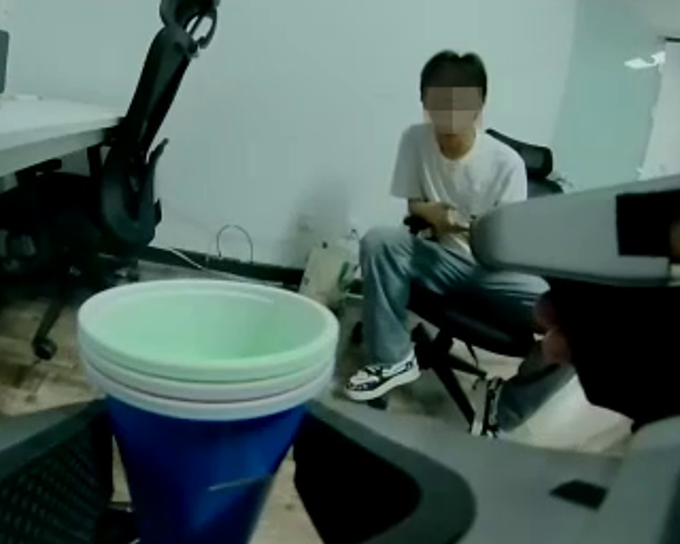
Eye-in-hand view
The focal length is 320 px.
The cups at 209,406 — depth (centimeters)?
5.5
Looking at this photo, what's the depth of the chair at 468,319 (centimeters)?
108.6
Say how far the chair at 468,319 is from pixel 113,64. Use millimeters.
1610
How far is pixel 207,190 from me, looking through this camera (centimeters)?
136.6
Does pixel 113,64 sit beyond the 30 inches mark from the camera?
yep
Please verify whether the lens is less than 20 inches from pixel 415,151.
nope
